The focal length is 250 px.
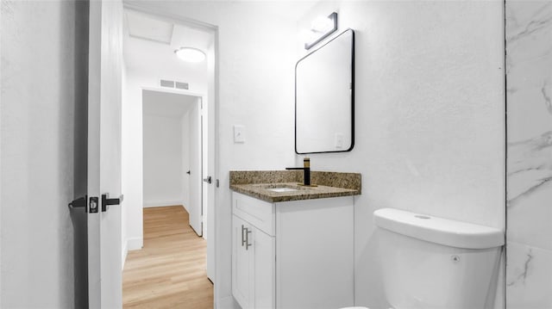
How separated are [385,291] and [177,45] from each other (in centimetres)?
255

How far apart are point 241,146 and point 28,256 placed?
132 centimetres

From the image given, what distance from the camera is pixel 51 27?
71 centimetres

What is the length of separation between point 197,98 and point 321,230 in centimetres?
283

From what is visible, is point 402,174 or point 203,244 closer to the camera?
point 402,174

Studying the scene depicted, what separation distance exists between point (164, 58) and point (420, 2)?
8.04 ft

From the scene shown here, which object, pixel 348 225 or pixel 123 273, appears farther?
pixel 123 273

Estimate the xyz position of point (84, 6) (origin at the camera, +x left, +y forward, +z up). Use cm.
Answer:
(81, 105, 63)

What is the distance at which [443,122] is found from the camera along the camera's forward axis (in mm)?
1017

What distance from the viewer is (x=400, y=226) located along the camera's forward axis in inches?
37.8

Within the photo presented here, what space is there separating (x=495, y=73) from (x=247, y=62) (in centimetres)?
143

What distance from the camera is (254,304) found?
1396mm

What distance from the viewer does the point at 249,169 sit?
1839 millimetres

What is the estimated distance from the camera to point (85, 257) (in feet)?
3.39

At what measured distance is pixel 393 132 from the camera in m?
1.24

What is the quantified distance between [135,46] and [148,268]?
2.14 meters

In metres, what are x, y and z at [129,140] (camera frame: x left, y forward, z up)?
(1.68, 2.85, 0.16)

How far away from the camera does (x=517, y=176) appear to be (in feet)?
2.61

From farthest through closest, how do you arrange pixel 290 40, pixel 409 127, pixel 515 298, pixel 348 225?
pixel 290 40 > pixel 348 225 > pixel 409 127 > pixel 515 298

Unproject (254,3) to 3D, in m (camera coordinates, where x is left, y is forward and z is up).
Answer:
(0.16, 1.85, 1.13)

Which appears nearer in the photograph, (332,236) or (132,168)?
(332,236)

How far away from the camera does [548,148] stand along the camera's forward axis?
0.72m

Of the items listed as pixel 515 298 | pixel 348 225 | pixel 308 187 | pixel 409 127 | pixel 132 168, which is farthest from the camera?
pixel 132 168
